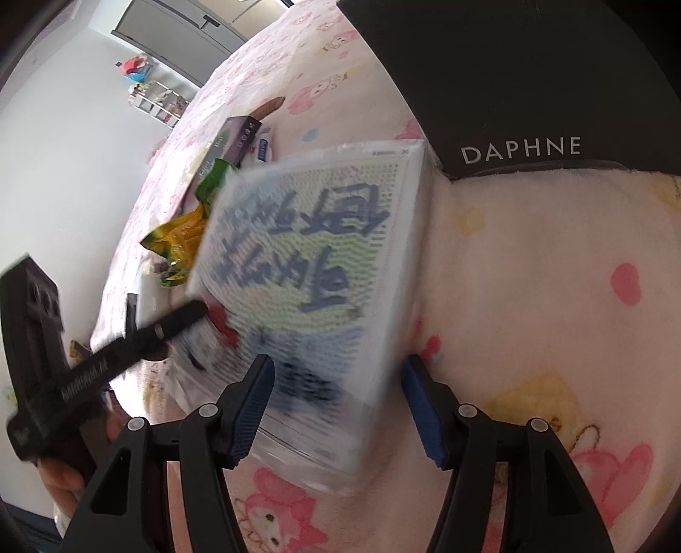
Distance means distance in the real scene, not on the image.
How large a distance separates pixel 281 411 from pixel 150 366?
0.22m

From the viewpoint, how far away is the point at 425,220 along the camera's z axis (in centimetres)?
12.3

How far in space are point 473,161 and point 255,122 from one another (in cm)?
22.2

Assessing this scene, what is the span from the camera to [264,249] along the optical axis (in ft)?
0.54

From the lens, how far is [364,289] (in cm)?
12.1

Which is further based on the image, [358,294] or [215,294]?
[215,294]

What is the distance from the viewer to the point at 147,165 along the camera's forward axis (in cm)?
176.4

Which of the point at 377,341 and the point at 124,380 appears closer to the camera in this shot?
the point at 377,341

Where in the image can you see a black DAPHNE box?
[510,85]

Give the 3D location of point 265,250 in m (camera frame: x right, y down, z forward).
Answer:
(-0.045, -0.026, 0.162)

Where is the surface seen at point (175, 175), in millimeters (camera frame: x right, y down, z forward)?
(-334, -240, 430)

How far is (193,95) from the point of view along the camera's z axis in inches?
77.13

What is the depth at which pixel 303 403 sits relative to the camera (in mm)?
120

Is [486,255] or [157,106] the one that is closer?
[486,255]

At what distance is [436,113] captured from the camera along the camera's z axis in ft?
0.32

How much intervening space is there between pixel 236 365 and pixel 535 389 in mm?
160

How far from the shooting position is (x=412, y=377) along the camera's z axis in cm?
9.4

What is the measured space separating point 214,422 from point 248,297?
0.332 ft
